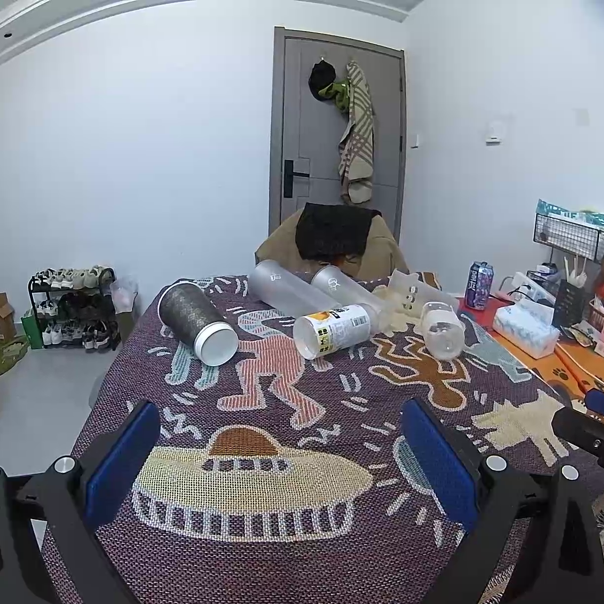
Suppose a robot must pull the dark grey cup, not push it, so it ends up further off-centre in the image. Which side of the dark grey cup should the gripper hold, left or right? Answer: Left
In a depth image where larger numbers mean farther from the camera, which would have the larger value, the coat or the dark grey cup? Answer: The coat
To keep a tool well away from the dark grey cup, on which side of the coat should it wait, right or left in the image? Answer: Right
